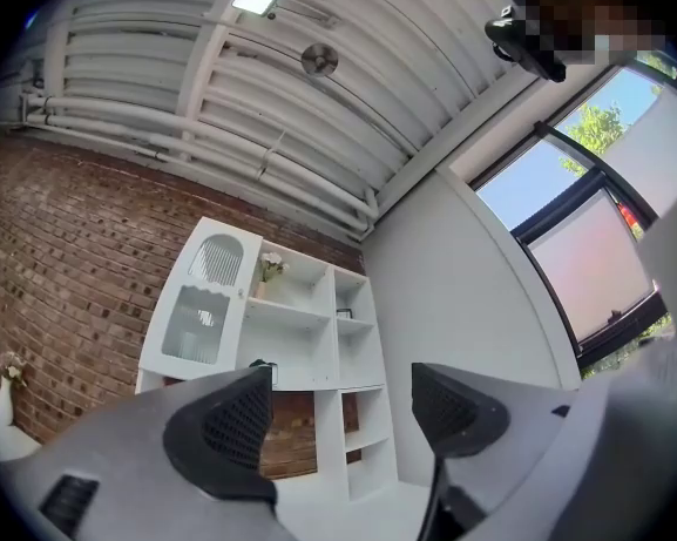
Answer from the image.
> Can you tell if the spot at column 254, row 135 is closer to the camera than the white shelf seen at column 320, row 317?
no
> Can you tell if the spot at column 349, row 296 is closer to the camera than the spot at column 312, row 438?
no
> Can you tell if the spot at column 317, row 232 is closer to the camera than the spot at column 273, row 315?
no
